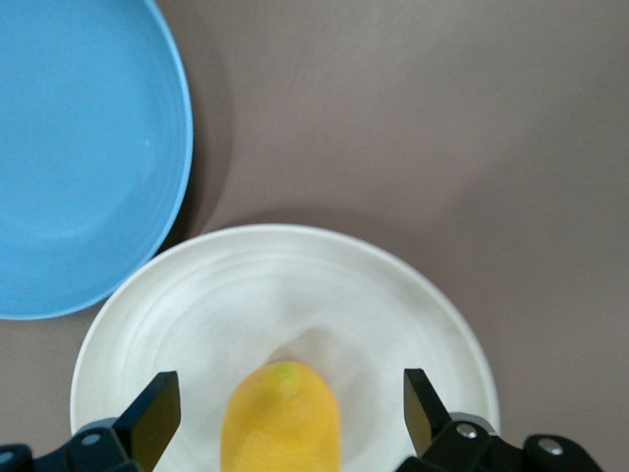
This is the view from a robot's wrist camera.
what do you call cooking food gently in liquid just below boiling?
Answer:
simmering
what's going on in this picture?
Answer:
a yellow lemon sits on a white plate between the open black jaws of a gripper, with part of a blue plate at the upper left.
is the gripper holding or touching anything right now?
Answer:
no, its jaws are open and it doesn't look like it's holding anything.
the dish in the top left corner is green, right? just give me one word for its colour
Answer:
blue
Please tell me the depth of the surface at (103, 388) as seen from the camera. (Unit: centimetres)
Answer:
21.1cm
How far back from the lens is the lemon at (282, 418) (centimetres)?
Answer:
17.3cm
